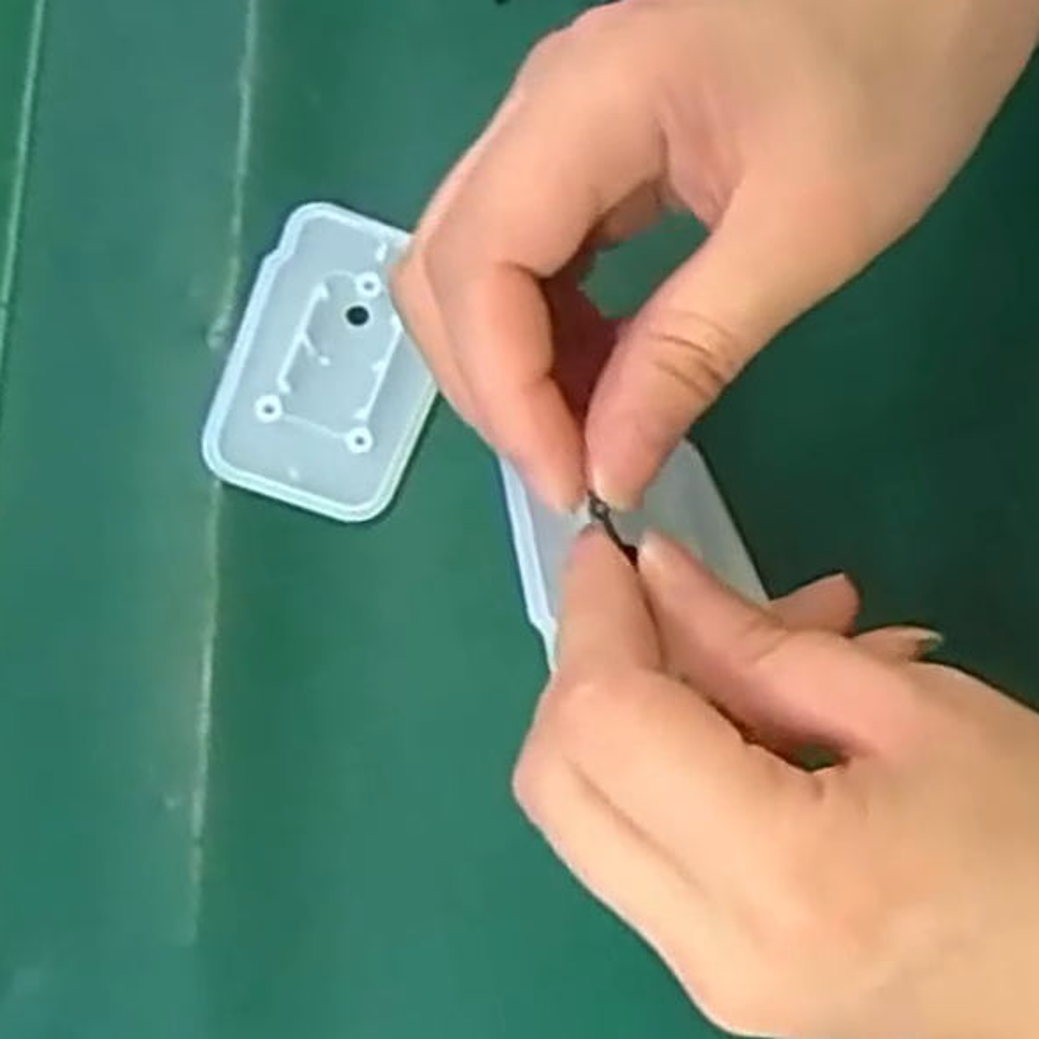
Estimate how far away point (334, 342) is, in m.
0.300
